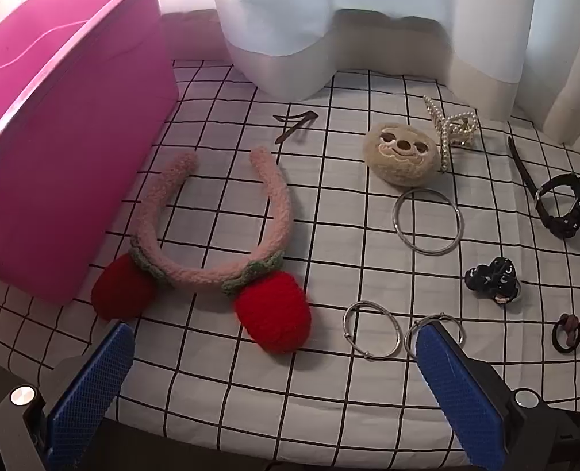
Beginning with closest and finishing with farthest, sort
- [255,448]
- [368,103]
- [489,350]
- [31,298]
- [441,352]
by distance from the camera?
[441,352]
[255,448]
[489,350]
[31,298]
[368,103]

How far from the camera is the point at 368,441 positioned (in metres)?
0.240

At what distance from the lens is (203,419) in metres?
0.253

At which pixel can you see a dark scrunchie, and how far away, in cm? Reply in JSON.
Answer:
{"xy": [492, 280], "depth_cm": 27.3}

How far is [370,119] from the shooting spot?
0.386 meters

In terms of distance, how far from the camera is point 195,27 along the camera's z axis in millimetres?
405

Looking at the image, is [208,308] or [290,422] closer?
[290,422]

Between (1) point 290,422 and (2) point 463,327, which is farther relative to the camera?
(2) point 463,327

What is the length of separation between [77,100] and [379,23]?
1.138ft

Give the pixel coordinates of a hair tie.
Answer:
(566, 332)

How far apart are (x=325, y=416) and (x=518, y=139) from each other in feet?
1.266

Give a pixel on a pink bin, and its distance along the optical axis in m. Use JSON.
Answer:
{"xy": [34, 161], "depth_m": 0.204}

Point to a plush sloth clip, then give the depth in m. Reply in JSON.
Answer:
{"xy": [402, 154], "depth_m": 0.311}

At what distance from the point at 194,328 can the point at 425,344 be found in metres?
0.227

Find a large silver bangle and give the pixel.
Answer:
[428, 219]

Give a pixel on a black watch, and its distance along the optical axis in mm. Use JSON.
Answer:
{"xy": [563, 199], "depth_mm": 327}

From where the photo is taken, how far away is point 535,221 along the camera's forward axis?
1.042 feet

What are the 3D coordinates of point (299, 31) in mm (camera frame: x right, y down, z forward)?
(12, -219, 336)

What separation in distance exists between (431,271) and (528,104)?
29.5cm

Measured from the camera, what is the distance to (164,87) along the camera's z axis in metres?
0.369

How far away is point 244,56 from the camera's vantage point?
37.4 centimetres

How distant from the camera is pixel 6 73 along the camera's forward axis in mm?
311

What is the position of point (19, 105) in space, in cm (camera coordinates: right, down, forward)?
(-17.2, -8.1, 16.4)
